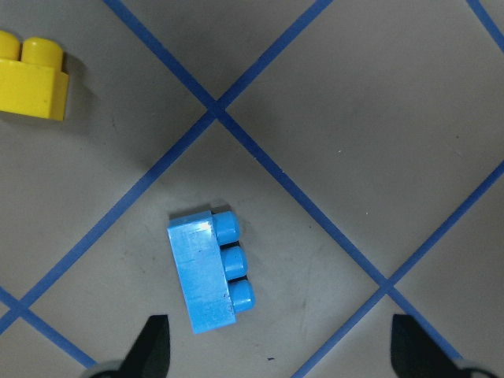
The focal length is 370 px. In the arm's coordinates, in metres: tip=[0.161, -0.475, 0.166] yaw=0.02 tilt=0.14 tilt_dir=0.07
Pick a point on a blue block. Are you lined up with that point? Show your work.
Blue block: pixel (207, 264)
Going straight down, the gripper lands at: (242, 234)
Gap right in the picture: about -0.032 m
Gap up in the picture: about -0.016 m
Picture right, in the arm's axes = (cos(yaw), sin(yaw)) = (cos(0.02), sin(0.02)) = (1.000, 0.020)
Picture up, in the arm's axes = (-sin(yaw), cos(yaw)) = (-0.020, 1.000)
Move = gap right * picture right + gap up * picture up = -0.032 * (1.000, 0.020) + (-0.016) * (-0.020, 1.000) = (-0.032, -0.017) m
Goal = tip + move = (0.161, -0.475) + (-0.032, -0.017) = (0.129, -0.492) m
Distance to move = sqrt((-0.032)^2 + (-0.017)^2) = 0.036 m
Lined up (within 0.02 m)? 0.036 >= 0.02, so no
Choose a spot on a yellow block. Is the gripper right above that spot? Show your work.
Yellow block: pixel (34, 84)
Going straight down, the gripper lands at: (242, 234)
Gap right in the picture: about -0.151 m
Gap up in the picture: about 0.125 m
Picture right, in the arm's axes = (cos(yaw), sin(yaw)) = (cos(0.02), sin(0.02)) = (1.000, 0.020)
Picture up, in the arm's axes = (-sin(yaw), cos(yaw)) = (-0.020, 1.000)
Move = gap right * picture right + gap up * picture up = -0.151 * (1.000, 0.020) + 0.125 * (-0.020, 1.000) = (-0.153, 0.122) m
Goal = tip + move = (0.161, -0.475) + (-0.153, 0.122) = (0.008, -0.353) m
Distance to move = sqrt((-0.153)^2 + 0.122^2) = 0.196 m
Lined up (within 0.02 m)? 0.196 >= 0.02, so no
